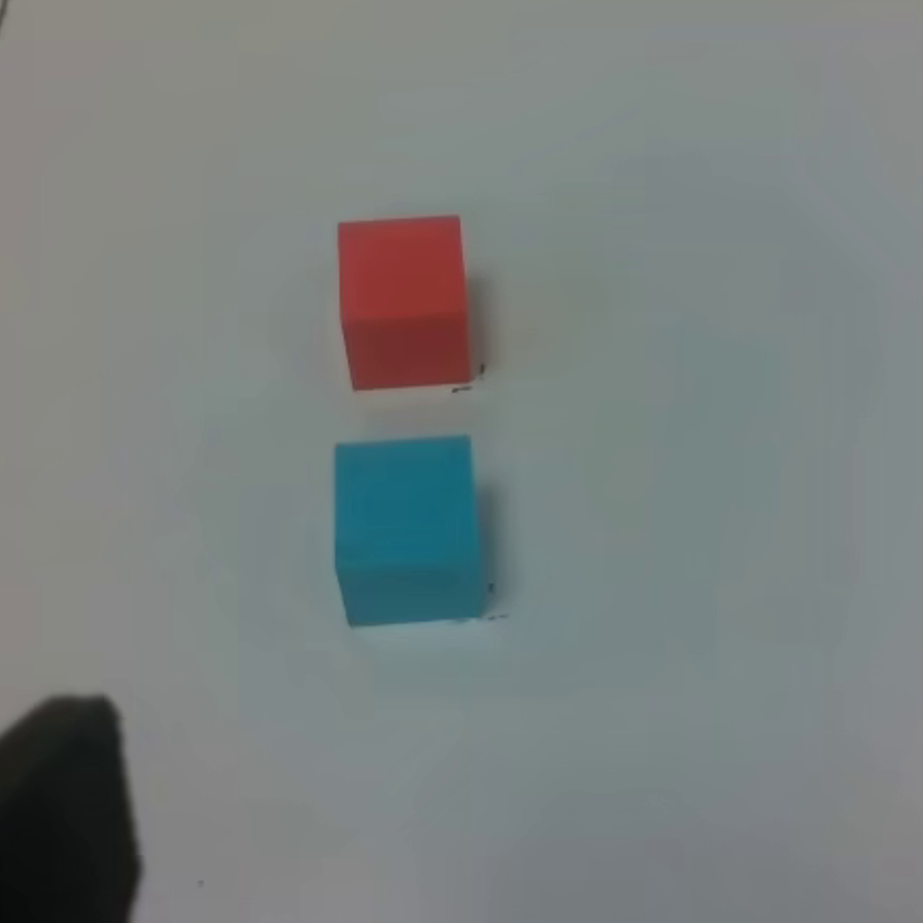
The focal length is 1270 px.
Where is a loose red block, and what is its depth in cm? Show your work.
Position in the image: (406, 300)
Endpoints: (398, 220), (410, 387)
Apparent span = √((410 − 398)² + (387 − 220)²) = 167 px
Physical span ≈ 5.5 cm
Distance from the camera = focal length × physical span ÷ apparent span = 1270 × 5.5 ÷ 167 = 41.8 cm
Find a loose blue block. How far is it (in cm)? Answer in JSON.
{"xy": [406, 525], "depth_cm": 35.9}
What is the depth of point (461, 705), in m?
0.370
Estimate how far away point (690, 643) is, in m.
0.380
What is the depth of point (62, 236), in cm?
47.1
